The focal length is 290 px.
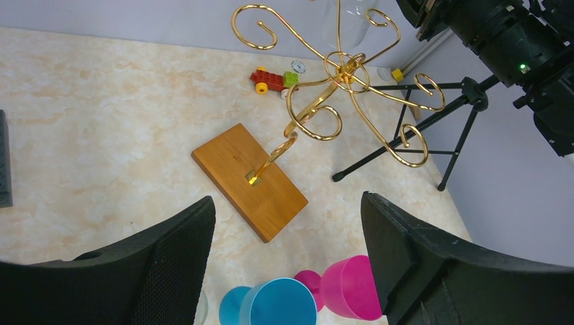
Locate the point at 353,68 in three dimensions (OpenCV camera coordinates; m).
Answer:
(0.065, -0.100, 0.308)

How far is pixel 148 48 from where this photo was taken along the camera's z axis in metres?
0.595

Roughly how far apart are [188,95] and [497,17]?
0.513 metres

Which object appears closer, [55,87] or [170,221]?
[170,221]

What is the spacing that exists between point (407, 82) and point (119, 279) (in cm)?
105.9

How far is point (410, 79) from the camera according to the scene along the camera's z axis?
97.7 cm

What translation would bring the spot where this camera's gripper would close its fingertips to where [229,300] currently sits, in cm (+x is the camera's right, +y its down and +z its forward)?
(-9.8, 19.8, 31.0)

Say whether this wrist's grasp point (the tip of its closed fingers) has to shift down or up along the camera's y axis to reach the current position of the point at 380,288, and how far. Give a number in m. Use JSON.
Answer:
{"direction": "down", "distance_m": 0.031}

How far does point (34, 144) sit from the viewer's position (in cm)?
43.8

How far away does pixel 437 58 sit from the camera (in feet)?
2.924

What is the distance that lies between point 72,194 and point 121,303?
1.538ft

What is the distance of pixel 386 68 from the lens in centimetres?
95.8

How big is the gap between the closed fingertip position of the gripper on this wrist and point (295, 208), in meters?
0.424

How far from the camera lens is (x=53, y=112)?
46.7 cm

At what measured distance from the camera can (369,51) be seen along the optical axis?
33.84 inches

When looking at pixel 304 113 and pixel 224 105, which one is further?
pixel 224 105

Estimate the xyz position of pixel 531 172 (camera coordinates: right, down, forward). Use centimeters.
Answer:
(59.2, 2.6, 71.3)

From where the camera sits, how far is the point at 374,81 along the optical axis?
2.948 ft

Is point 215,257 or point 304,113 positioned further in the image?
point 215,257

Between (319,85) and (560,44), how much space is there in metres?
0.543

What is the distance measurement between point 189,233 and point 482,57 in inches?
13.80

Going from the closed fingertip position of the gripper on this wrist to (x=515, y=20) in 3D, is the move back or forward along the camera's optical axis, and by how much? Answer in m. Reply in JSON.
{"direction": "forward", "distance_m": 0.136}

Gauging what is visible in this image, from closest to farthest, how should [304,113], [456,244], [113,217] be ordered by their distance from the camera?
[456,244] → [304,113] → [113,217]

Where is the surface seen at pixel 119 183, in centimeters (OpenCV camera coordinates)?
(-27.7, 3.3, 46.8)

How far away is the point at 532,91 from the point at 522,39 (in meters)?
0.051

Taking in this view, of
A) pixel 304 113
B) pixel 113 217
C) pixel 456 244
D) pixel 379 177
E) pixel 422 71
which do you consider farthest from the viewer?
pixel 422 71

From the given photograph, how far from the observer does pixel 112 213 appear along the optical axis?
445 millimetres
